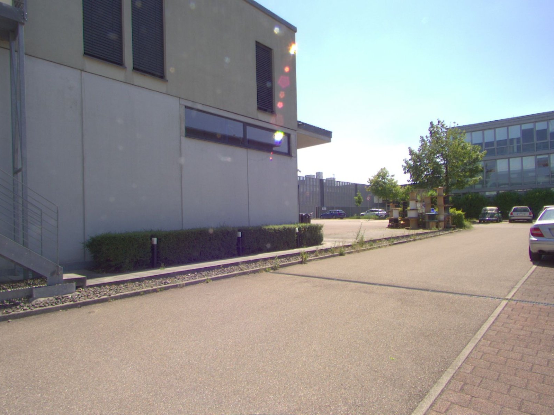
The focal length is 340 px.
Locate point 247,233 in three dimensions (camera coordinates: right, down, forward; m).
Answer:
(-0.96, 0.80, 10.74)

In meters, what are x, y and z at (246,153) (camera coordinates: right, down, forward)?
(-1.15, -1.93, 12.63)

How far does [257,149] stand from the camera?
13.2 metres

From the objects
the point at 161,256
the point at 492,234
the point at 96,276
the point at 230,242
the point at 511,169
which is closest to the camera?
the point at 96,276

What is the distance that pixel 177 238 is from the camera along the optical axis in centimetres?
882

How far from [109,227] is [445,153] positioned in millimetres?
38285

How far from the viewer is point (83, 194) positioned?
8.22 meters

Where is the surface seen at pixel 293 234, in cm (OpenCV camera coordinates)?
(57, 95, 1254)

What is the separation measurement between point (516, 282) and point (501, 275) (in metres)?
0.77

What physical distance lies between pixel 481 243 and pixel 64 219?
16055 millimetres

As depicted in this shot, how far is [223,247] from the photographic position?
10187mm

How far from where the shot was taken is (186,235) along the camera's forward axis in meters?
9.01

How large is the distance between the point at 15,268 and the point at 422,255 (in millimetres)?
11646

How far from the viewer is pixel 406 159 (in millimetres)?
39404

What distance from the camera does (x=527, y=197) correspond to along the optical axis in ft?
121

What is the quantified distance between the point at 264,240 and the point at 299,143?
24.5 ft

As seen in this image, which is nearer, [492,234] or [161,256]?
[161,256]

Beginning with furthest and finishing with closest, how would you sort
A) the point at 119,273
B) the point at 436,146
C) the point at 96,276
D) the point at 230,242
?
the point at 436,146 > the point at 230,242 > the point at 119,273 > the point at 96,276

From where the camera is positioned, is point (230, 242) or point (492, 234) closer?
point (230, 242)

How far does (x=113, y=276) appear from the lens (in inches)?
281

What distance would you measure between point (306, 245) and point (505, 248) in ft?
24.8

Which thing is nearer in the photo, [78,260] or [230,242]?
[78,260]

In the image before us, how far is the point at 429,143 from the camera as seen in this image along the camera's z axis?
122ft
